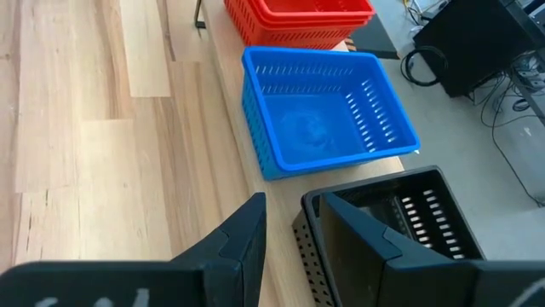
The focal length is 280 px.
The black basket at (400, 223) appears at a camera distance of 28cm.
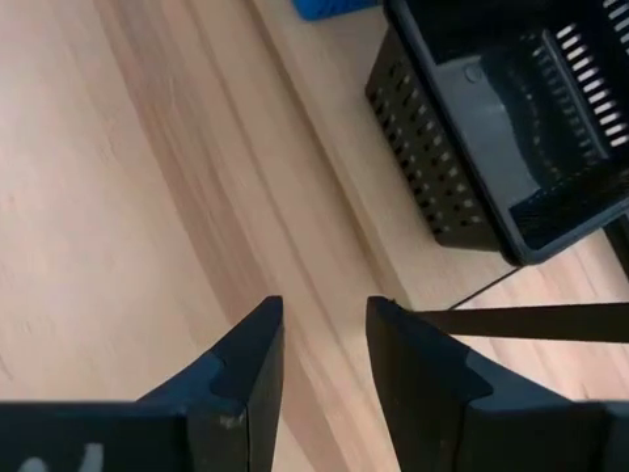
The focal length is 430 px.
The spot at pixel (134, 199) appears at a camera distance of 21cm.
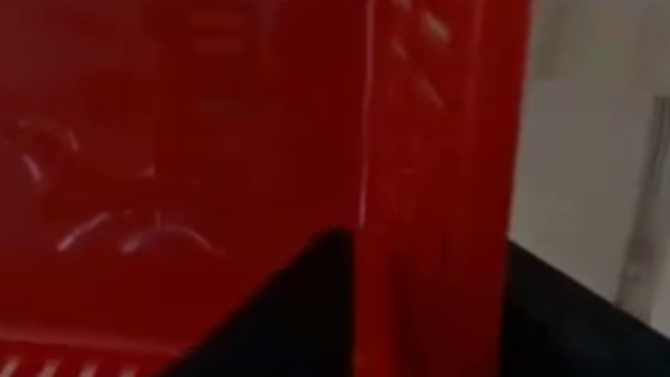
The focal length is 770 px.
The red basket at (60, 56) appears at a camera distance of 17cm.
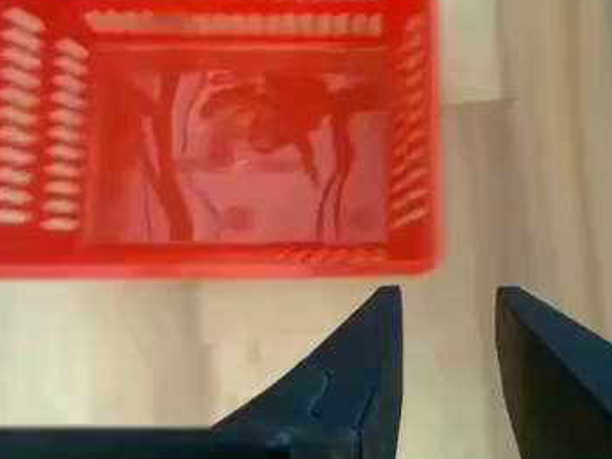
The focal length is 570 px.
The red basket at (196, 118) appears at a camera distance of 25cm.
